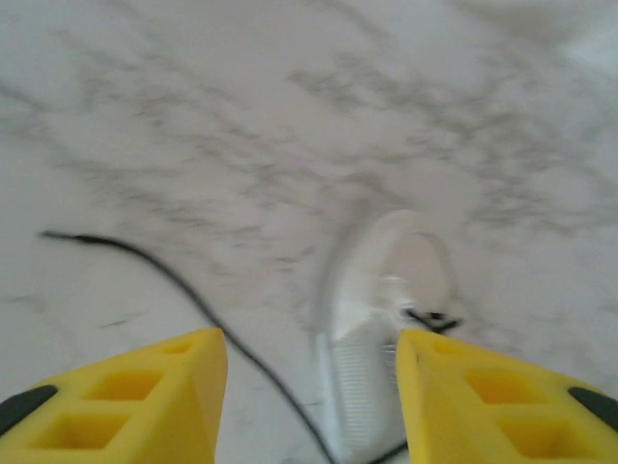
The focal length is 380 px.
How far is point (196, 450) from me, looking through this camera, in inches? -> 2.9 in
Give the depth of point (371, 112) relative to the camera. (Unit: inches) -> 12.8 in
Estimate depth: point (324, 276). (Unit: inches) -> 10.4 in
